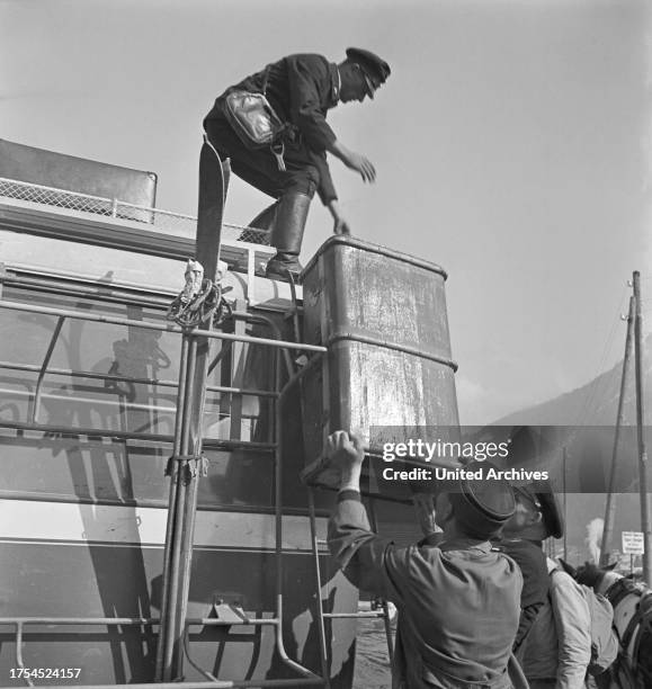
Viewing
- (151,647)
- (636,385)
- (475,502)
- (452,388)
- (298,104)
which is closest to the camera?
(475,502)

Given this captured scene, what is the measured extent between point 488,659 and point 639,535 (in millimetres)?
18617

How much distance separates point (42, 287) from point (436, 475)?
239cm

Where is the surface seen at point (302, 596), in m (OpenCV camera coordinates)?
(-0.12, 1.32, 3.71)

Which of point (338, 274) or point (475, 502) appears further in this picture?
point (338, 274)

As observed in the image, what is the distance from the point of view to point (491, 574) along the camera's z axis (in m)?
2.49

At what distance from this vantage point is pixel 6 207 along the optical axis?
14.1ft

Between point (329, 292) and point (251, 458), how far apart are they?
101 centimetres

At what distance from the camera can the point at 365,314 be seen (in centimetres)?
378

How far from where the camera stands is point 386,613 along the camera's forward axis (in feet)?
12.4

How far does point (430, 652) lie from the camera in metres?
2.41

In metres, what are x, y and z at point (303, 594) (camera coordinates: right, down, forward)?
(-0.12, 1.32, 3.72)

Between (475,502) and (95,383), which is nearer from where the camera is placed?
(475,502)

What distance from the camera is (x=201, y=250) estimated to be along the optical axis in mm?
3736

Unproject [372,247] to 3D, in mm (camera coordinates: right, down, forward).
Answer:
(257, -542, 3939)

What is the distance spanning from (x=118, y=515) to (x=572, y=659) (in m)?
2.27

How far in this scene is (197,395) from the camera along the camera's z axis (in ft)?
11.1

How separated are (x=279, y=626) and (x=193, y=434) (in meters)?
1.04

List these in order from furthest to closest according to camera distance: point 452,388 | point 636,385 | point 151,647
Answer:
point 636,385 > point 452,388 > point 151,647

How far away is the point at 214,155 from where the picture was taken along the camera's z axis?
12.6ft

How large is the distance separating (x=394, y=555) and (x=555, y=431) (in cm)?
430

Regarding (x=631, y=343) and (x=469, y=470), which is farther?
(x=631, y=343)

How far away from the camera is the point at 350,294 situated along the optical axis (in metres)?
3.80
